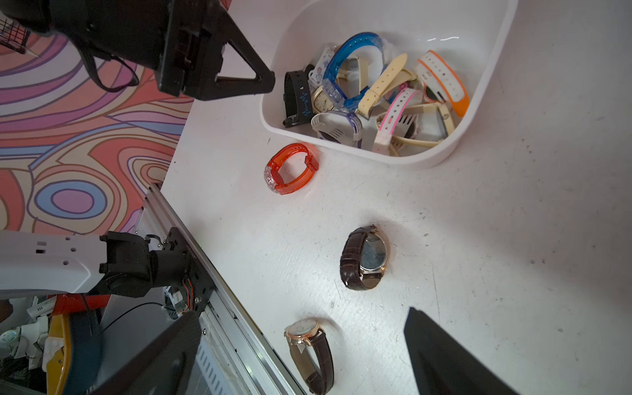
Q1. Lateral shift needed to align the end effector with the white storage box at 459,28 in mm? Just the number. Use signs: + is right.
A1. 159

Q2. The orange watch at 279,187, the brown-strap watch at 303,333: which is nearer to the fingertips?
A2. brown-strap watch

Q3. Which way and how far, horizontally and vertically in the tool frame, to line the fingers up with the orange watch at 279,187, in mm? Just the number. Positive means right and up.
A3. (-40, -41)

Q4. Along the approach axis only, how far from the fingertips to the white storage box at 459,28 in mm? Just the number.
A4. 220

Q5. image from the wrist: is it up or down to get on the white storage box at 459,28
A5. up

